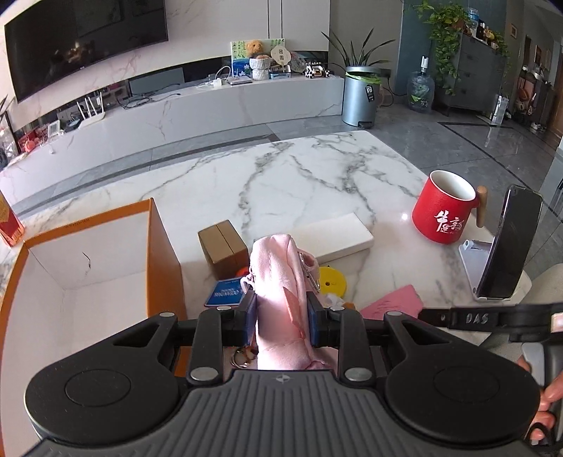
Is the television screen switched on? No, it's dark.
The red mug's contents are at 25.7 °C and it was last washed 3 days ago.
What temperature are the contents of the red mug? 25.7 °C
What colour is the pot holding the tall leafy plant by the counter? Greyish blue
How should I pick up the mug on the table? Grip it by its handle and keep it upright in case there is liquid inside.
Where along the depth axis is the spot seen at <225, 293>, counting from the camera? 10.5 in
